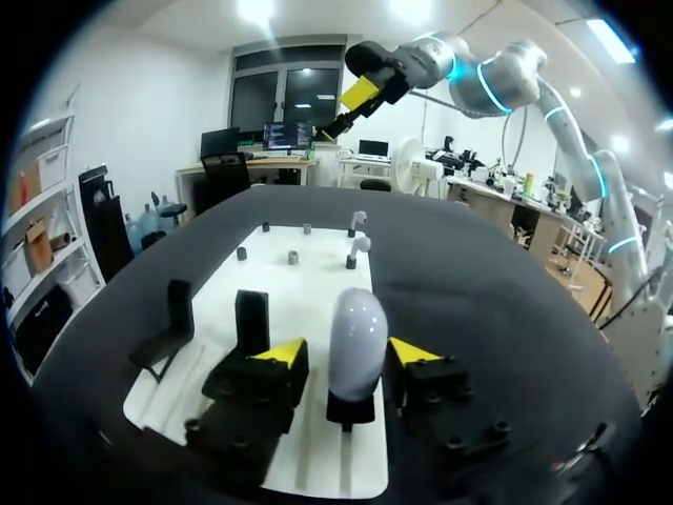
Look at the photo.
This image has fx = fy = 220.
the depth at the spot at (230, 128) (m)?
Answer: 2.1
How far from the camera would you say the spot at (285, 270) is (m)?
Answer: 0.2
Camera distance of the spot at (457, 138) (m)?
Answer: 2.3
How far is the spot at (433, 145) from where the picture was taken (m)?
Answer: 2.4
quick check: the spot at (287, 149) or the case at (357, 339) closer to cam?
Answer: case at (357, 339)
How far are the case at (357, 339) and the spot at (433, 145) from each other (m)?
Answer: 3.0
Quick one: depth of the spot at (349, 179) (m)?
Answer: 2.4
Would the spot at (205, 132) be more than 4 m from the camera in this shot? Reply YES or NO.
Answer: NO
